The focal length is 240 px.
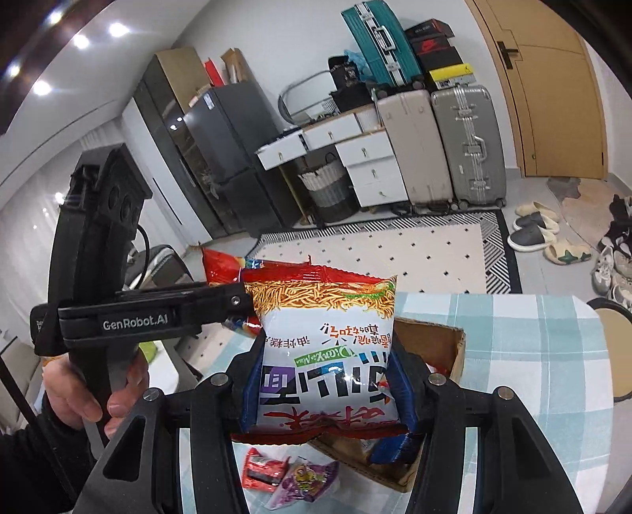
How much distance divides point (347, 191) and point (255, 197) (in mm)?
806

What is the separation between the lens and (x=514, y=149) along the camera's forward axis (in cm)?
120.0

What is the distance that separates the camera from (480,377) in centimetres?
23.3

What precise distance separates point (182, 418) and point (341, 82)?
159.9 cm

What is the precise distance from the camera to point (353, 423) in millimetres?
74

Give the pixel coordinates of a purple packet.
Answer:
[304, 482]

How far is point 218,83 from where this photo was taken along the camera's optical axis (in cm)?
152.7

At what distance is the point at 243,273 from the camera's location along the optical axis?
0.138m

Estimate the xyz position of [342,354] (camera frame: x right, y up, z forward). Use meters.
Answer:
(0.005, -0.027, 0.078)

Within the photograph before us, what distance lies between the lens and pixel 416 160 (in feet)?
4.087

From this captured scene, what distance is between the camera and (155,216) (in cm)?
278.5

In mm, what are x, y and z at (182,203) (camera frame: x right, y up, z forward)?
(-1843, 899, 2608)

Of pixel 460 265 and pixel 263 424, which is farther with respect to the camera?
pixel 460 265

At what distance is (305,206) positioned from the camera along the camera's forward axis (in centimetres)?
203.6

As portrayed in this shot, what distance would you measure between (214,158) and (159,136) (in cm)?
105.2

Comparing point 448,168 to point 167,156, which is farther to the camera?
point 167,156

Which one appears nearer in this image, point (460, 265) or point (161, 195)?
point (460, 265)

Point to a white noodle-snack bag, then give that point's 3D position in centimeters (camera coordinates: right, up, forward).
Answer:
[323, 344], at (-0.1, -2.4, 8.1)

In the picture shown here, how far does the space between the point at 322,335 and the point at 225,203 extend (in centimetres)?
259.7
